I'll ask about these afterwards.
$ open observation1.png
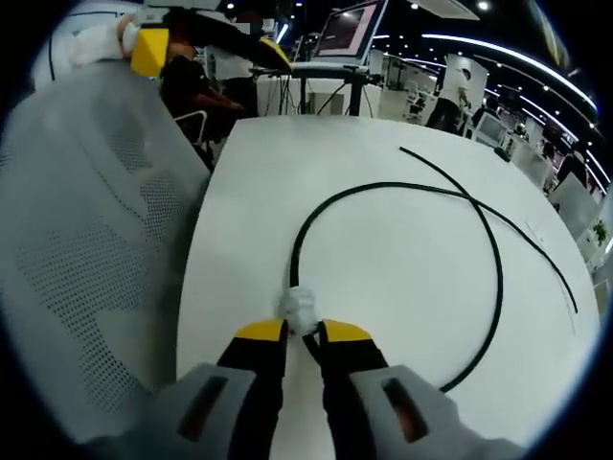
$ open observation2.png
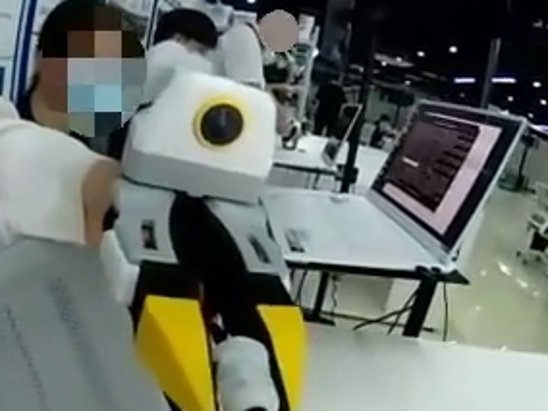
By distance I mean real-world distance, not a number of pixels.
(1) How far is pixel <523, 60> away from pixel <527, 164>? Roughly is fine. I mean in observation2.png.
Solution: distance from pixel <523, 60> to pixel <527, 164> is roughly 1399 millimeters
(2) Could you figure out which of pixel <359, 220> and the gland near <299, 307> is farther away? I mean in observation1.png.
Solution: Between pixel <359, 220> and the gland near <299, 307>, the more distant from the lens is pixel <359, 220>.
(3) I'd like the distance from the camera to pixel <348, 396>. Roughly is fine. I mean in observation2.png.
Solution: From the lens, pixel <348, 396> is about 461 millimeters away.
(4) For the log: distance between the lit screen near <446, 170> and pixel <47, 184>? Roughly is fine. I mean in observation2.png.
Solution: The vector from the lit screen near <446, 170> to pixel <47, 184> has a length of 585 millimeters.
